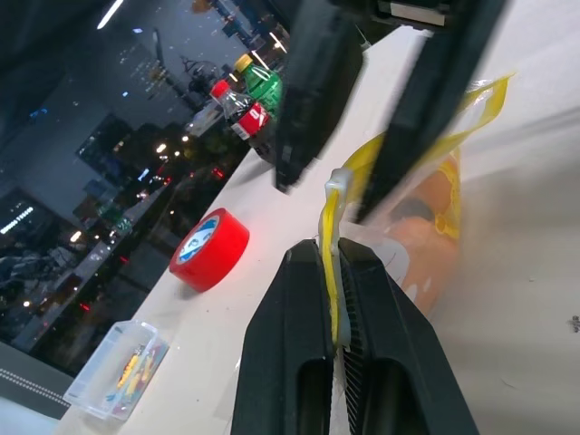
[request] From where the camera sits, does point (x=128, y=410) lie nearer than point (x=532, y=228)?
(a) Yes
(b) No
[reply] (b)
[request] Length of the straight line joining point (x=545, y=397) and point (x=532, y=228)?
(a) 323 mm
(b) 629 mm
(c) 166 mm
(d) 86 mm
[reply] (d)
[request] Let me know the depth of point (x=149, y=373).
(a) 392 mm
(b) 220 mm
[reply] (a)
[request] Tell me the distance from the viewpoint to point (x=545, y=397).
(a) 135 mm
(b) 66 mm
[reply] (a)
[request] Guess how far point (x=406, y=324) is from the lens.
(a) 32 mm
(b) 66 mm
(c) 135 mm
[reply] (b)
[request] How far from the camera would you say point (x=98, y=408) is?
(a) 723 mm
(b) 220 mm
(c) 399 mm
(d) 122 mm
[reply] (c)
